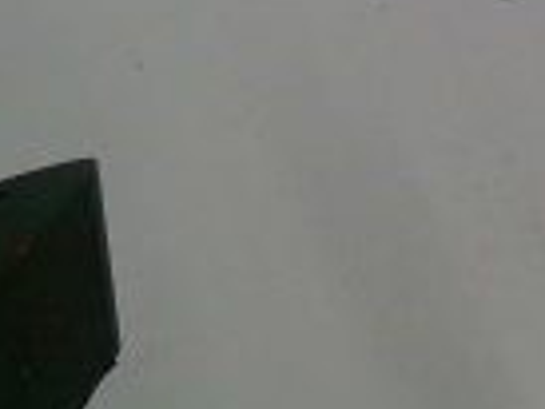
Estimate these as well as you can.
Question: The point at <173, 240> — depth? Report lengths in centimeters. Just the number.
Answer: 25.9

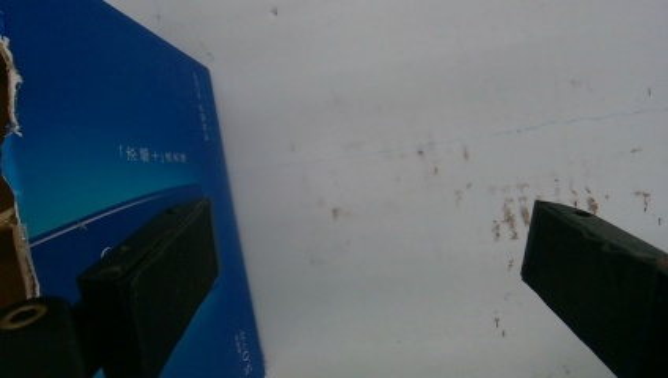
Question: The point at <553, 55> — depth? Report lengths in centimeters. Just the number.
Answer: 23.3

